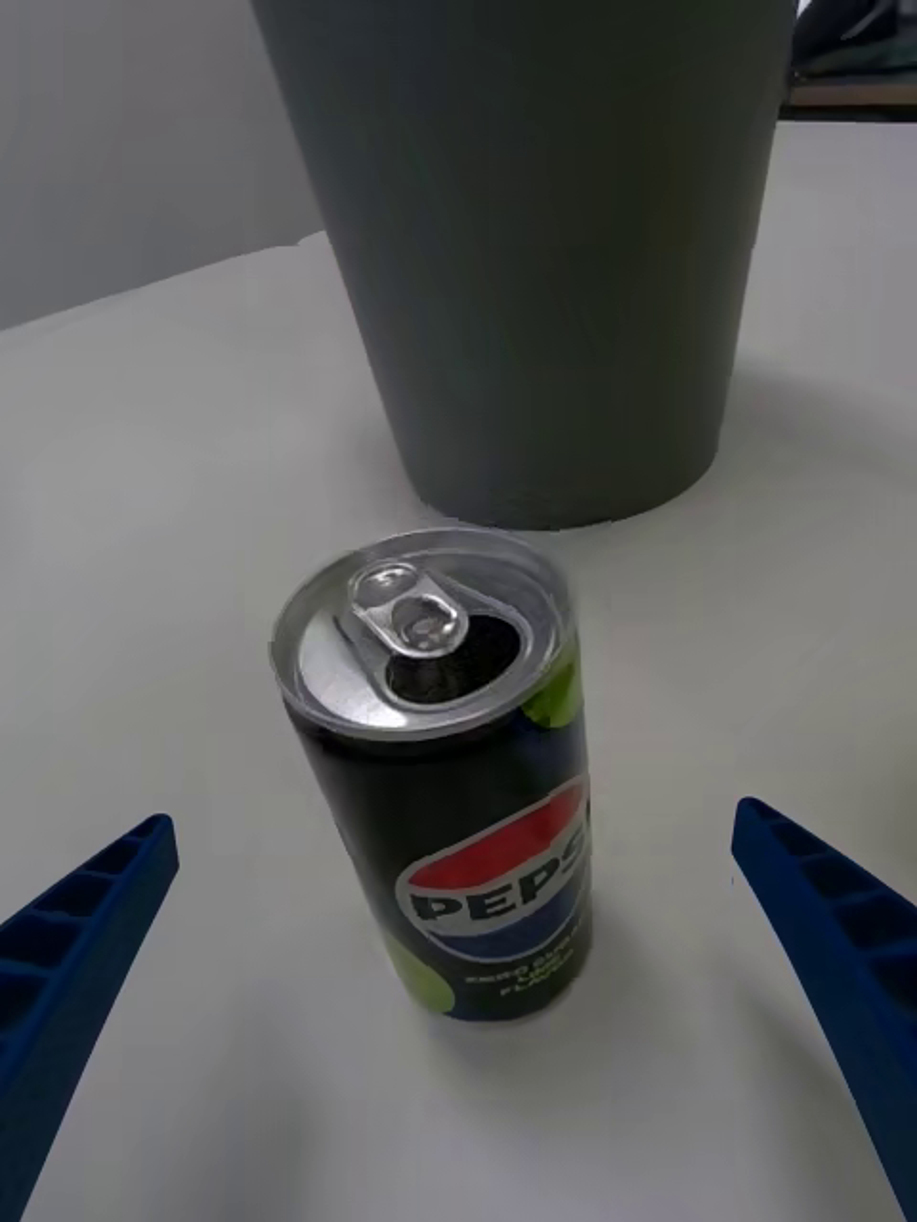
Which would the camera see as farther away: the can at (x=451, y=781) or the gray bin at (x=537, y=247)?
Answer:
the gray bin
